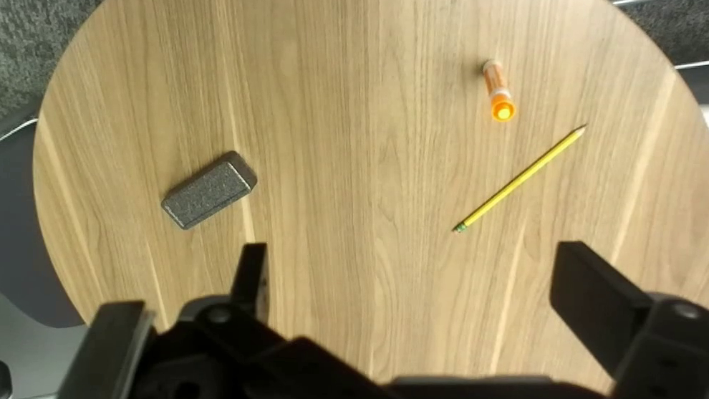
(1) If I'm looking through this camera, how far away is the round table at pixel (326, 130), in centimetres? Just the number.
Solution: 61.2
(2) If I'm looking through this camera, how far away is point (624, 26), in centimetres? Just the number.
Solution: 51.0
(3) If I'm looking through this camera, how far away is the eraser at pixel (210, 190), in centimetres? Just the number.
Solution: 64.6
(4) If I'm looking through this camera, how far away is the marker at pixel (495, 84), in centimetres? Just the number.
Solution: 51.2
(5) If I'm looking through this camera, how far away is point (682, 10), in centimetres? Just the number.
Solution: 124.1
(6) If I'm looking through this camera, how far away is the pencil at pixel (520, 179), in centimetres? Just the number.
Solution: 60.2
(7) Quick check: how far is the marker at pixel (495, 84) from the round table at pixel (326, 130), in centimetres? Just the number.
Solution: 19.6
